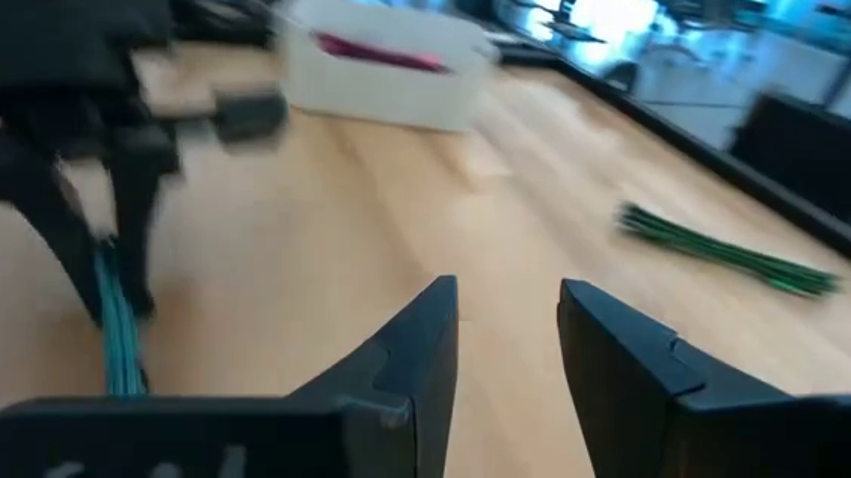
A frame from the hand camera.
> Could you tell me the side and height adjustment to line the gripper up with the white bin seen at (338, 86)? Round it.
13 cm to the left and 1 cm up, roughly.
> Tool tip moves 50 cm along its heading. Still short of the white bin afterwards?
Nope.
